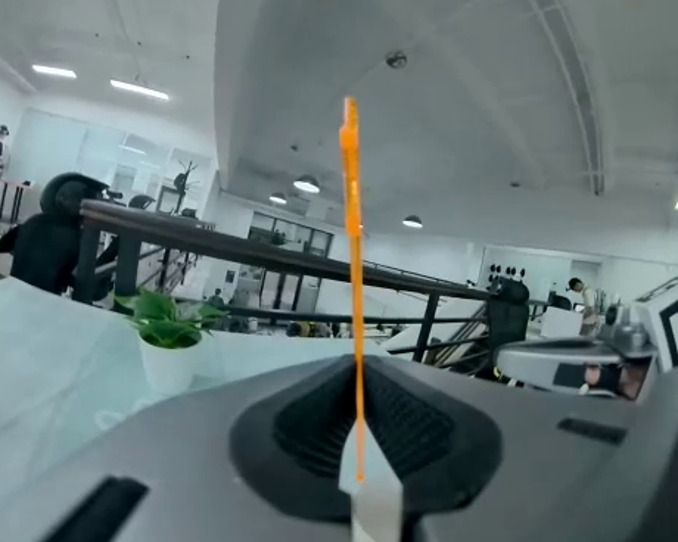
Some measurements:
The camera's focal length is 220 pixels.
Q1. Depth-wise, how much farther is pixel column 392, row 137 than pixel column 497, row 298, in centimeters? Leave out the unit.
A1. 208

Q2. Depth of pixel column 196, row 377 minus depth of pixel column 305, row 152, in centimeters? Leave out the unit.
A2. -432

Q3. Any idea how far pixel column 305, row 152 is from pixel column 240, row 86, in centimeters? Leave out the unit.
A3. 343

